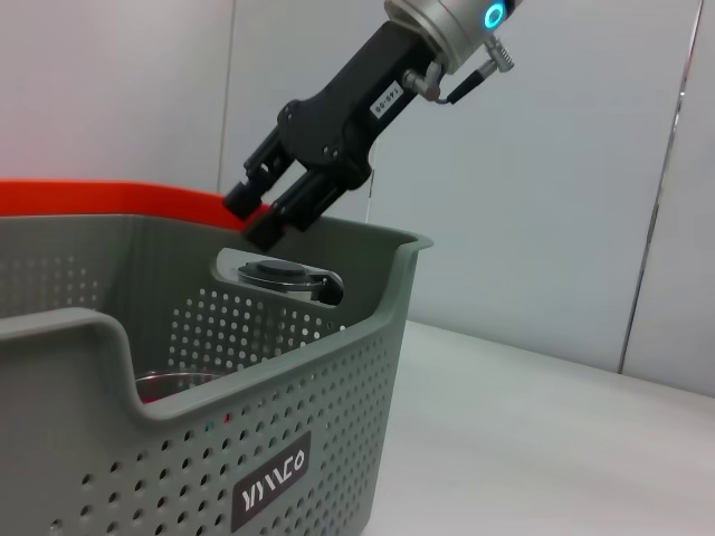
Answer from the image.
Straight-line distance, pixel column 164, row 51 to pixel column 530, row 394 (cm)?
49.9

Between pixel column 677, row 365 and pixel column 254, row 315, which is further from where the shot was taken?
pixel column 677, row 365

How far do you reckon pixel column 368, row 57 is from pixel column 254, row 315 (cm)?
20.0

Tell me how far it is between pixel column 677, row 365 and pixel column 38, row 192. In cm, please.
73.5

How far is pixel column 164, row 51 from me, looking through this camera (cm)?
57.1

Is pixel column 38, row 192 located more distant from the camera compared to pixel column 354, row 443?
Yes

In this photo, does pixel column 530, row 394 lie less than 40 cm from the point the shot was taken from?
No

